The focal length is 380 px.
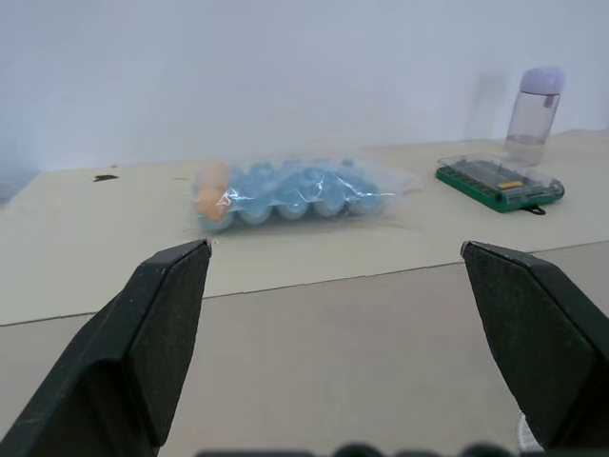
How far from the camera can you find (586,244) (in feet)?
1.388

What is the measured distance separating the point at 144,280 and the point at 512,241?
448 mm

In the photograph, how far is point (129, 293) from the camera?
0.070 meters

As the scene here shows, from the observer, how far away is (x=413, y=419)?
0.233 metres

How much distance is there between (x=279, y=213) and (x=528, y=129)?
46.1 cm

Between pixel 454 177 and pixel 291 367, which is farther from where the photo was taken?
pixel 454 177

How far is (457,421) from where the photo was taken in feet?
0.758

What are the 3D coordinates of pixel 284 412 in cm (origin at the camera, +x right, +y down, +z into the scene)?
(-1.2, 11.8, 23.9)

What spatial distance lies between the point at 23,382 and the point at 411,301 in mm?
306

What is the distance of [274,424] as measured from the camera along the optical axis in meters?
0.232

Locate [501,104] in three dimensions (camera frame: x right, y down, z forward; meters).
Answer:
(0.396, -0.250, 0.750)

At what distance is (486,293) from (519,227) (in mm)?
431

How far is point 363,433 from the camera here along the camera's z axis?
0.739ft

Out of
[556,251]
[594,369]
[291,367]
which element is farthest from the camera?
[556,251]

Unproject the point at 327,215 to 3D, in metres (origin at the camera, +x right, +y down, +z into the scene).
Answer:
(0.028, -0.016, 0.462)

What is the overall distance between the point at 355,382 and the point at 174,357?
0.210 meters

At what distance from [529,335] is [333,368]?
21.3cm

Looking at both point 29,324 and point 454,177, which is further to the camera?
point 454,177

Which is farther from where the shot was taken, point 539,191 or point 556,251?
point 539,191

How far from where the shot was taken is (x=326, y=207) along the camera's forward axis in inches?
17.62

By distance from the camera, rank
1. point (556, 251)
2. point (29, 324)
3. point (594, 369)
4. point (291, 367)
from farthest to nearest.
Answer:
point (556, 251)
point (29, 324)
point (291, 367)
point (594, 369)

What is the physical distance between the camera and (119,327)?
6.3 cm

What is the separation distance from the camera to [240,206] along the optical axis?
1.418 ft
